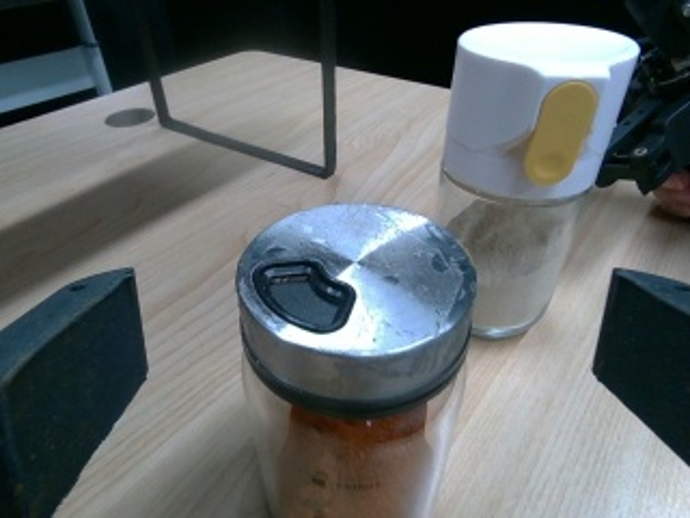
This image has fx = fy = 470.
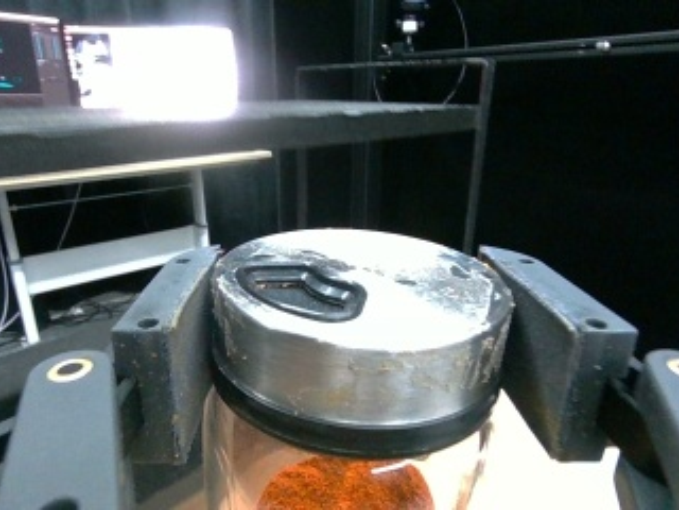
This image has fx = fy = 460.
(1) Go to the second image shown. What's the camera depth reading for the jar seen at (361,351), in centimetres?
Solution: 6.8cm
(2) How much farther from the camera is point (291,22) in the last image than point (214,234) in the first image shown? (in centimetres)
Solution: 124.1cm
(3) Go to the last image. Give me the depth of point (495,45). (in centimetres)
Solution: 133.4cm
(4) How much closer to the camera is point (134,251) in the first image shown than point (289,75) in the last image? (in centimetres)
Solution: 130.0cm
